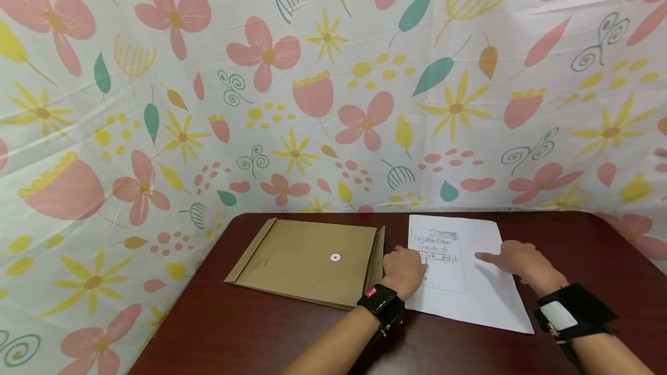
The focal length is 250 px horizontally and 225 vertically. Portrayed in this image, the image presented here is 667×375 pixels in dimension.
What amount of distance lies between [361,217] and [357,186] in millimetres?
147

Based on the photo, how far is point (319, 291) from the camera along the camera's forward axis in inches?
21.13

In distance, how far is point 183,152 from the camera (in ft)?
1.981

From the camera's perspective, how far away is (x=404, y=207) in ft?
2.330

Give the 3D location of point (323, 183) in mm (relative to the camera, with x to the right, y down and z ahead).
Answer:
(-2, -10, 681)

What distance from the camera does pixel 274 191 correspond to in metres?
0.739

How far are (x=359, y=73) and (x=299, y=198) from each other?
1.360 ft

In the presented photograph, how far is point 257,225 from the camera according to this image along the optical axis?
809mm

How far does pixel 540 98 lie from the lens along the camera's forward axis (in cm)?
41.7

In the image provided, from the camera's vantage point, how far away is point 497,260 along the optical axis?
455 mm

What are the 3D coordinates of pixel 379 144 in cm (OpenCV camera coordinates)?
(12.8, -11.2, 57.6)

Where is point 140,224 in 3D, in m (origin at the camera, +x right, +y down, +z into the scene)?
(-0.345, 0.076, 0.461)

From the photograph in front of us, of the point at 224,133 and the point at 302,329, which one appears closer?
the point at 302,329

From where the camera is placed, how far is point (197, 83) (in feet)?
1.762

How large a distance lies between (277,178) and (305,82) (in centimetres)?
30.5

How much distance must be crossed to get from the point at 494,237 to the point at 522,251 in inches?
8.23

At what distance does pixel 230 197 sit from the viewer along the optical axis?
784 millimetres

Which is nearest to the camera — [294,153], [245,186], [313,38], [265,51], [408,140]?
[313,38]

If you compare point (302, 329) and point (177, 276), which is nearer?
point (302, 329)

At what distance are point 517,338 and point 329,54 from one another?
0.643 m

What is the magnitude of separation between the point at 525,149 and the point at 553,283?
0.287 metres

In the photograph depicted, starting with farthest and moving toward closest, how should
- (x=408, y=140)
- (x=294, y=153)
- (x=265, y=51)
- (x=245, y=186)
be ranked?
(x=245, y=186), (x=294, y=153), (x=408, y=140), (x=265, y=51)
